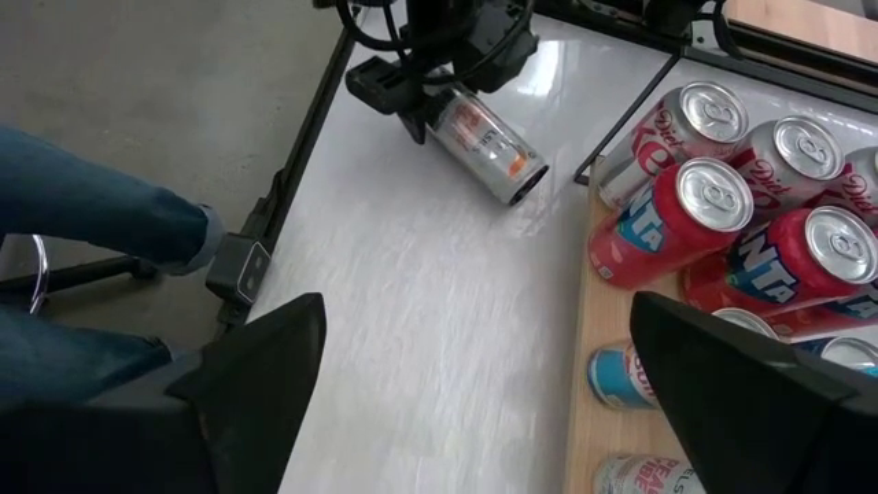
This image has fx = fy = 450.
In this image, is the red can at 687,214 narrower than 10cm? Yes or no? Yes
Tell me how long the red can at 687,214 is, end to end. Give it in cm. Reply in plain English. At its longest, the red can at 687,214 measures roughly 12.1cm.
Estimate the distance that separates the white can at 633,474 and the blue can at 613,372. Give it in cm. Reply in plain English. The direct distance between the white can at 633,474 and the blue can at 613,372 works out to 6.4cm.
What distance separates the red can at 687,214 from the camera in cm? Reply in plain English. The red can at 687,214 is at a depth of 27.7cm.
